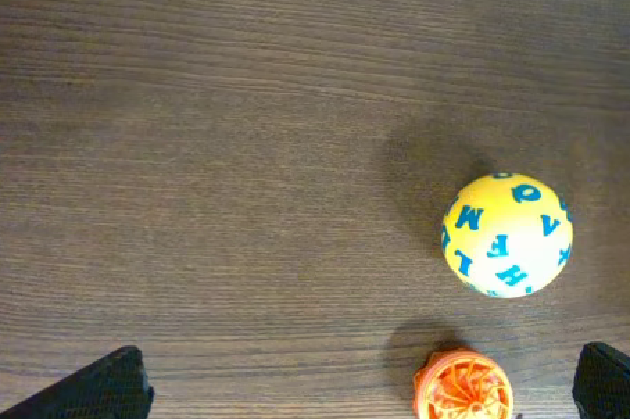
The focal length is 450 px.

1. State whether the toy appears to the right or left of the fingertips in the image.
right
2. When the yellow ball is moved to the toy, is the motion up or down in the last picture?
down
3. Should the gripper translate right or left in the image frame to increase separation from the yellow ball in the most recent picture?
left
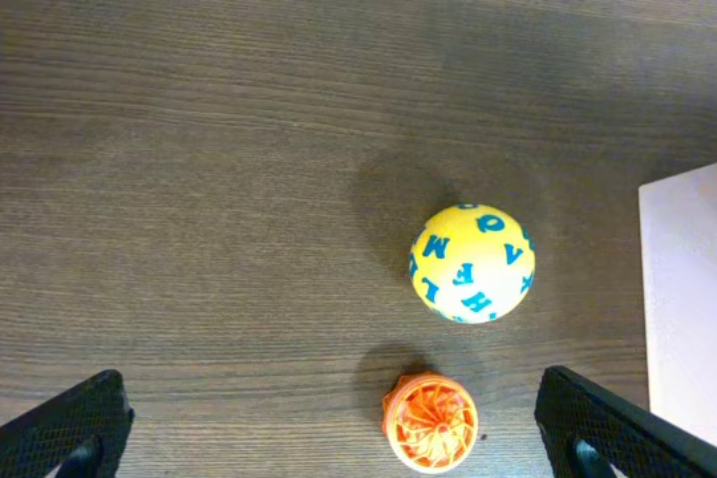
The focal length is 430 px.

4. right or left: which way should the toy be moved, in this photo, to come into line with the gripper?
left
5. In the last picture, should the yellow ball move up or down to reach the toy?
down
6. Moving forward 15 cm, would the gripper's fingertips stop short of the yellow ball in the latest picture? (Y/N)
N
